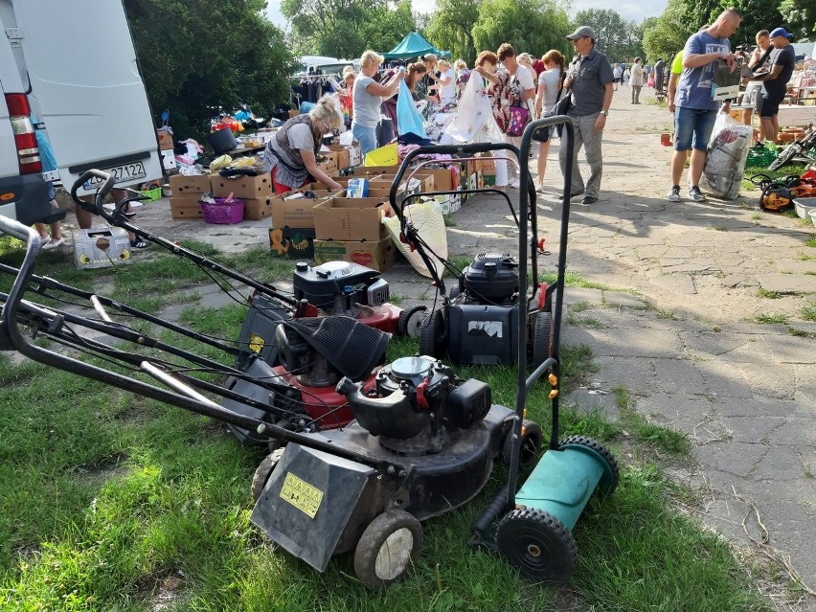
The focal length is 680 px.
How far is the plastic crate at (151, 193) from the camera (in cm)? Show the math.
Edges: (140, 193), (162, 189)
True span ≈ 32.6 cm
Apparent span = sqrt((162 - 140)^2 + (193 - 189)^2) = 22 px
Distance from the camera = focal length * true span / apparent span = 680 * 32.6 / 22 = 1007.6 cm
